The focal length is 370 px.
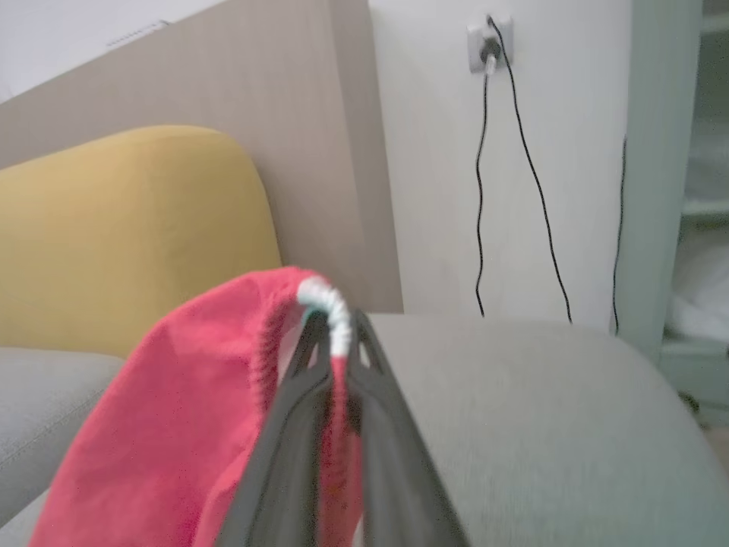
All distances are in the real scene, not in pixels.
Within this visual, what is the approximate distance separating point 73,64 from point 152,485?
1.60m

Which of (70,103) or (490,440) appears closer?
(490,440)

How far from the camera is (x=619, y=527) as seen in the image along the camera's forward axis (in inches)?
8.60

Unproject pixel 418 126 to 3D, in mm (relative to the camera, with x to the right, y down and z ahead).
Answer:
(124, -342, 893)

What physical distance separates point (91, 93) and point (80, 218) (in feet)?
1.69

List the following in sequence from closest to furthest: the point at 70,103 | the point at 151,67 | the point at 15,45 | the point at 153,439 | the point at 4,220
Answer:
the point at 153,439, the point at 4,220, the point at 151,67, the point at 70,103, the point at 15,45

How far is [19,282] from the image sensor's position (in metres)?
0.67

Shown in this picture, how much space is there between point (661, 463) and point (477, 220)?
709mm

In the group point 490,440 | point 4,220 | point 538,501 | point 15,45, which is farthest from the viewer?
point 15,45

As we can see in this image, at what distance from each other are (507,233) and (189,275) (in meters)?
0.71

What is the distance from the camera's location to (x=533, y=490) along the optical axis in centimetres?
24.6

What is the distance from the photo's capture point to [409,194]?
0.95 meters

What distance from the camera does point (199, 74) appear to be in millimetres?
758

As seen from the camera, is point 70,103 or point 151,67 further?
point 70,103

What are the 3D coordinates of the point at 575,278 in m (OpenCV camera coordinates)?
(0.492, 0.013, 0.894)

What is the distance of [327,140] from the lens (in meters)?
0.72

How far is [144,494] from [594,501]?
0.26 metres

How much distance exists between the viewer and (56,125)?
941 millimetres

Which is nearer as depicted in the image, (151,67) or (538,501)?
(538,501)

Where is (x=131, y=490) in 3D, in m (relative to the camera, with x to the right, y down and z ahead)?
(-0.081, 0.076, 0.118)

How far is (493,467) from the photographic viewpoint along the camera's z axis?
266 mm

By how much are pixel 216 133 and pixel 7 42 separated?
50.90 inches

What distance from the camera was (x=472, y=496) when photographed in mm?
242
